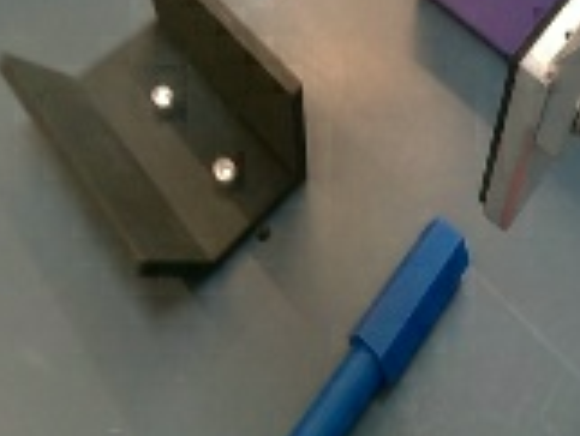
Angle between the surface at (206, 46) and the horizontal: 87 deg
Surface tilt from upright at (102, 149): 39 deg
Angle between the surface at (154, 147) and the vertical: 90 deg
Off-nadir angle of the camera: 34 deg
